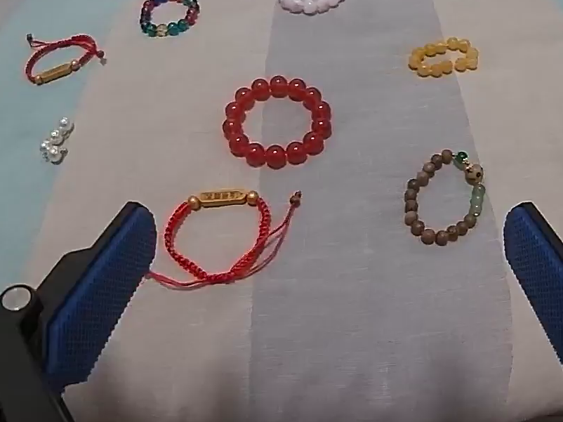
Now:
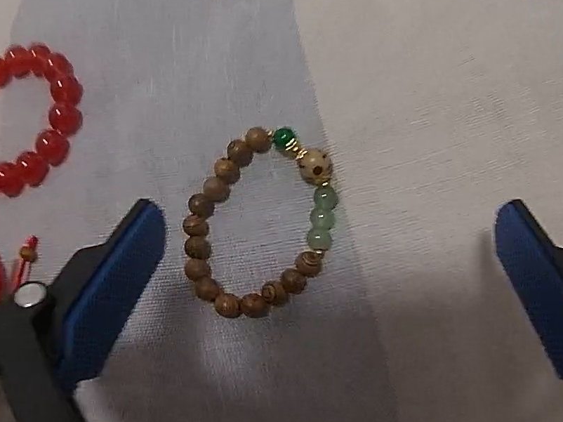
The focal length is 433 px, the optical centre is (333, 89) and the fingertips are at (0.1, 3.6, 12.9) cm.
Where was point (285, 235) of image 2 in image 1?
[456, 206]
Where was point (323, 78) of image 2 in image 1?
[476, 132]
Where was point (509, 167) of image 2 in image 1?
out of view
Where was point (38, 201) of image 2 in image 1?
[298, 173]
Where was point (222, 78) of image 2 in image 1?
[422, 123]
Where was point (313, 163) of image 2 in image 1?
[476, 170]
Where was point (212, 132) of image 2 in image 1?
[417, 150]
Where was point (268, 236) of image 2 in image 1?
[447, 206]
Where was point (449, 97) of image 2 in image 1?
[539, 151]
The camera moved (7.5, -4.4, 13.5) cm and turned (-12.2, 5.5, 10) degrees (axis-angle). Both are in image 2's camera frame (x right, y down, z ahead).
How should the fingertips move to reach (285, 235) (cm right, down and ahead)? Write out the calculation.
Match in image 1: (456, 206)
Lens distortion: small
With the camera's turn undone = (456, 206) rotated by (12.2, -5.5, -10) degrees = (419, 92)
Parallax in y = 92 - 235 = -143 px
Pixels from centre = 92 - 89 = 3 px
Depth = (focal length * move down - pixels from centre * move ahead) / parallax = (433 * (-4.4) - 3 * 13.5) / (-143) = (-1905.2 - 40.5) / (-143) = -1945.7 / (-143) = 13.6 cm
Right of the camera ≈ -1.6 cm
Down from the camera ≈ 4.8 cm
Offset = (right, down, depth) - fingertips = (-1.6, 4.8, 13.6) - (0.1, 3.6, 12.9) = (-1.7, 1.2, 0.7) cm
Between the fingers? maybe
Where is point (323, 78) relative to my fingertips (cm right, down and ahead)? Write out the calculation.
Match in image 1: (476, 132)
Lens distortion: too large to triangulate
Estimated depth ≈ 17.0 cm
Right of the camera = (x - centre x) * depth / focal length = (323 - 333) * 17.0 / 433 = -0.4 cm
Down from the camera = (y - centre y) * depth / focal length = (78 - 89) * 17.0 / 433 = -0.4 cm
Offset = (right, down, depth) - fingertips = (-0.4, -0.4, 17.0) - (0.1, 3.6, 12.9) = (-0.5, -4.0, 4.1) cm
Between the fingers? no
